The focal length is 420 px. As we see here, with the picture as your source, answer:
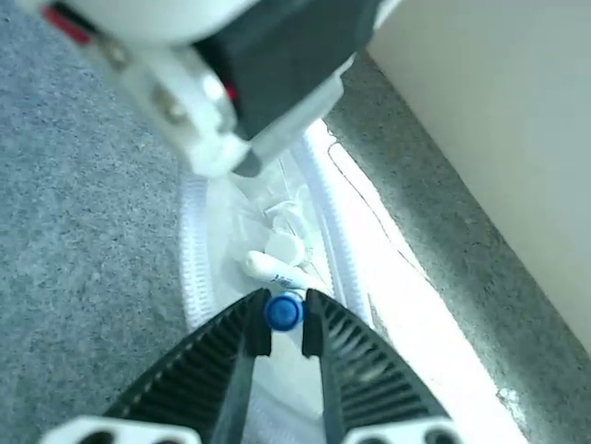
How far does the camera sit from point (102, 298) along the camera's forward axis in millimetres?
255

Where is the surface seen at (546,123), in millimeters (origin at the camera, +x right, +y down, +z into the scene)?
(225, -93, 391)

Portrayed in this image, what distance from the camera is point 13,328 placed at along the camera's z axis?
0.750 feet

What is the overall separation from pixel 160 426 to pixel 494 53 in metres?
0.456

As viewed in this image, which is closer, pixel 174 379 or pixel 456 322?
pixel 174 379

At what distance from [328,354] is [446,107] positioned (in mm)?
439

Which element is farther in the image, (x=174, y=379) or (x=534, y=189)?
(x=534, y=189)

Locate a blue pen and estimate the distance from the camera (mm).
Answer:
(283, 313), 121 mm

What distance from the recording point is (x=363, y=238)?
0.367 meters

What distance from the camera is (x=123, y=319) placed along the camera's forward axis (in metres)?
0.254

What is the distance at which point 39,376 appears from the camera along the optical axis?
222mm

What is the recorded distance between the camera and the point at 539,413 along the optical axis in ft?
1.105

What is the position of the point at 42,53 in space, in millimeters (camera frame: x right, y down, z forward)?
(-216, -139, 341)

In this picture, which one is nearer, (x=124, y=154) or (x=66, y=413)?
(x=66, y=413)

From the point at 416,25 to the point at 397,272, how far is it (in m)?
0.306

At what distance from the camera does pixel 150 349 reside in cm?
25.0

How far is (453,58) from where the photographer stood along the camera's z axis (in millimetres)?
458

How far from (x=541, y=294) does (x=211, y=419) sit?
426mm
